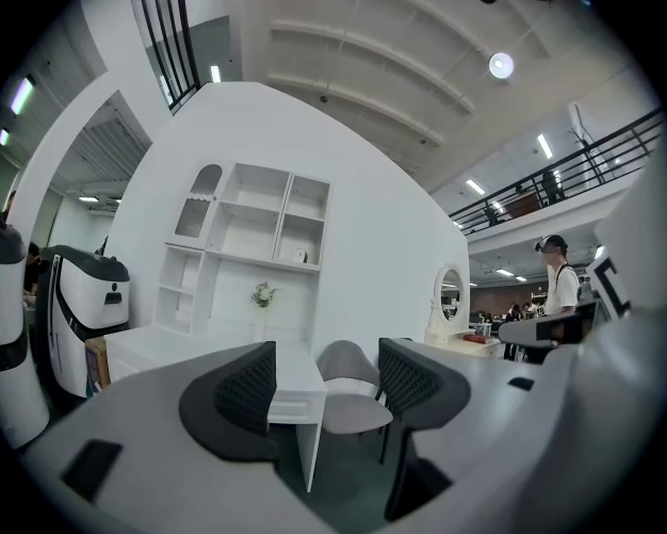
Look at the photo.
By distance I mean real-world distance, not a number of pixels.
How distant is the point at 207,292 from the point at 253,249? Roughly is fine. 0.42 metres
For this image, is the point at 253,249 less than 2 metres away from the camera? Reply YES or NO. YES
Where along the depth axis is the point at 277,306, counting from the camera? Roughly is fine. 1.08 metres
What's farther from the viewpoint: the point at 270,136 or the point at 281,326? the point at 270,136
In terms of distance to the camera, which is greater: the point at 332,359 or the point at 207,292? the point at 332,359
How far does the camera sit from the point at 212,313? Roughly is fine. 0.93 metres
